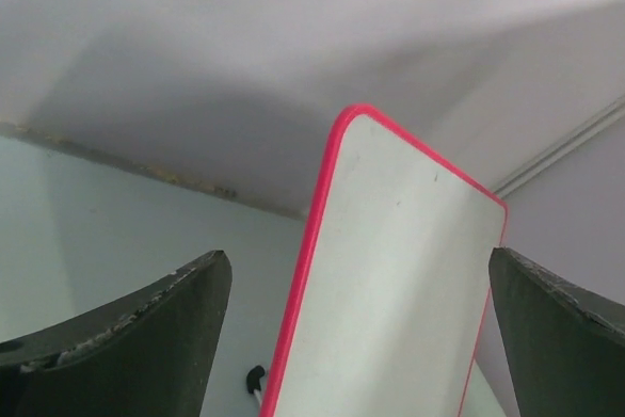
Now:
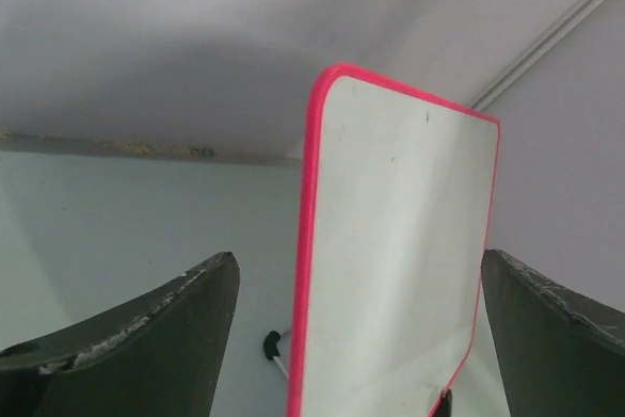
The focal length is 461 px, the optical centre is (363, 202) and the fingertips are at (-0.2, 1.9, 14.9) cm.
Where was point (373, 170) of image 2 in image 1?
[378, 206]
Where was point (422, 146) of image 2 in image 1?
[428, 202]
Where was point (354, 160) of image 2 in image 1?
[362, 191]
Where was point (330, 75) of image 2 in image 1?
[353, 110]
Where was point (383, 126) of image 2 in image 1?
[393, 169]
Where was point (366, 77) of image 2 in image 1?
[383, 121]
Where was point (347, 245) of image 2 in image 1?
[343, 266]
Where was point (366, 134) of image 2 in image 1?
[376, 172]
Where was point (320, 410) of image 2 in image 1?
out of view
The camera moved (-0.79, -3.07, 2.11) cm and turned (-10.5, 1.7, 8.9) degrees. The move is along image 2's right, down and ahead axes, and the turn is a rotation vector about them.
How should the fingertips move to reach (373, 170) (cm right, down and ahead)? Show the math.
Same point in image 1: (378, 206)
Lens distortion: small
Corrected for the turn = (378, 206) rotated by (10.5, -1.7, -8.9) degrees = (358, 120)
Shift in y = 120 - 170 = -50 px
Pixels from centre = 120 - 202 = -82 px
Depth = (focal length * move down - pixels from centre * move ahead) / shift = (461 * (-3.07) - (-82) * 2.11) / (-50) = (-1415.27 - (-173.02)) / (-50) = -1242.25 / (-50) = 24.8 cm
Right of the camera = (x - centre x) * depth / focal length = (373 - 363) * 24.8 / 461 = 0.5 cm
Down from the camera = (y - centre y) * depth / focal length = (170 - 202) * 24.8 / 461 = -1.7 cm
From the fingertips = (right, down, depth) - fingertips = (0.5, -1.7, 24.8) - (-0.2, 1.9, 14.9) = (0.7, -3.6, 9.9) cm
Would the fingertips close on that exact spot? no
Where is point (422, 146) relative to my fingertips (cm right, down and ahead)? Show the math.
Same point in image 1: (428, 202)
Lens distortion: small
Corrected for the turn = (428, 202) rotated by (10.5, -1.7, -8.9) degrees = (408, 108)
Shift in y = 108 - 146 = -38 px
Pixels from centre = 108 - 202 = -94 px
Depth = (focal length * move down - pixels from centre * move ahead) / shift = (461 * (-3.07) - (-94) * 2.11) / (-38) = (-1415.27 - (-198.34)) / (-38) = -1216.93 / (-38) = 32.0 cm
Right of the camera = (x - centre x) * depth / focal length = (422 - 363) * 32.0 / 461 = 4.1 cm
Down from the camera = (y - centre y) * depth / focal length = (146 - 202) * 32.0 / 461 = -3.9 cm
From the fingertips = (right, down, depth) - fingertips = (4.1, -3.9, 32.0) - (-0.2, 1.9, 14.9) = (4.3, -5.8, 17.1) cm
Would the fingertips close on that exact spot? no
